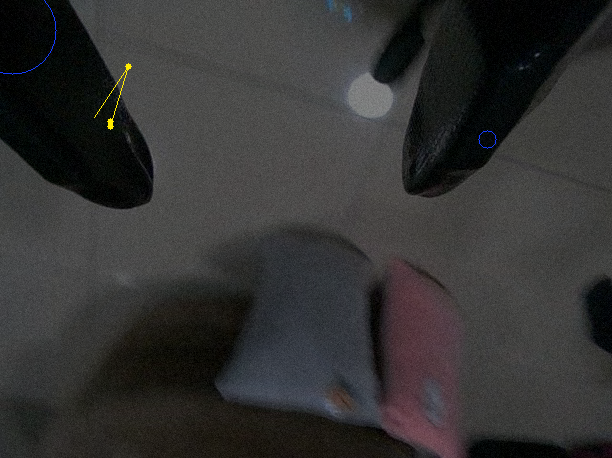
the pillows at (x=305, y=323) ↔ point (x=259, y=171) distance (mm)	365
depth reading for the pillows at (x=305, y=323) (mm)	692
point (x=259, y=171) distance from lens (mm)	868
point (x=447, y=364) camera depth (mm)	890
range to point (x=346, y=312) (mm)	752
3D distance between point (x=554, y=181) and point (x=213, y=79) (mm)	793
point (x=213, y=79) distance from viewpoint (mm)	776
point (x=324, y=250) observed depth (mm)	861
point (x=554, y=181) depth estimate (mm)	890
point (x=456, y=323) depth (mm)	995
